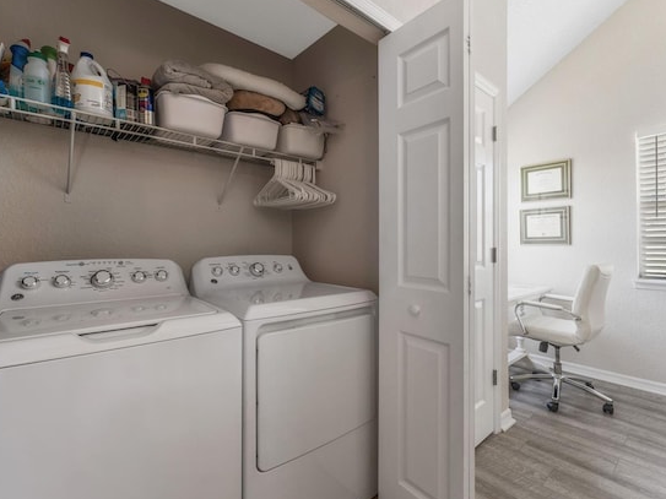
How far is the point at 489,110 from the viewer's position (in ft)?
6.84

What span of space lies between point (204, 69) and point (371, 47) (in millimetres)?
871

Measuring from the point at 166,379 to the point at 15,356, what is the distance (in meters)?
0.36

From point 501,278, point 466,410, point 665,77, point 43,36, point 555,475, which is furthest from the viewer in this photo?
point 665,77

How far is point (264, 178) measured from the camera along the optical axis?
212 centimetres

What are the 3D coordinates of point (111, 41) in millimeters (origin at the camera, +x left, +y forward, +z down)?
(1113, 1557, -1042)

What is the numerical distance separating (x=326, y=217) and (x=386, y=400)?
41.6 inches

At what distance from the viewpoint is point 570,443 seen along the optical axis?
2007mm

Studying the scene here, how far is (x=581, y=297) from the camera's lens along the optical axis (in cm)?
240

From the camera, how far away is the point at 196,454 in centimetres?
101

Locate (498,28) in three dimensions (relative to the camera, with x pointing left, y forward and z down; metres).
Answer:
(-1.04, 2.11, -1.40)

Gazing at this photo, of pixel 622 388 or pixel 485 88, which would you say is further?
pixel 622 388

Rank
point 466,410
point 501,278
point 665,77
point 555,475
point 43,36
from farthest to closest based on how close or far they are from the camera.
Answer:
point 665,77 → point 501,278 → point 555,475 → point 43,36 → point 466,410

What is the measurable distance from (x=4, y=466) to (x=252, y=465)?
0.69m

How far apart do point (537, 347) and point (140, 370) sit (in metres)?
3.53

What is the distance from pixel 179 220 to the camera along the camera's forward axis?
1.79 metres

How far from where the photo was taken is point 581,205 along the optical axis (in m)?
3.00

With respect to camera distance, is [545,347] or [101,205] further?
[545,347]

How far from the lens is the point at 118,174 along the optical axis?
1.59 m

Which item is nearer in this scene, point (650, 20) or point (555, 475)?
point (555, 475)

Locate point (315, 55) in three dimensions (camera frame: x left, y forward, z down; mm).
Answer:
(118, 2081, -1250)

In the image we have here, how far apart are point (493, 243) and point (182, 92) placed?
1.92 m

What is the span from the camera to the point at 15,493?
2.42 feet
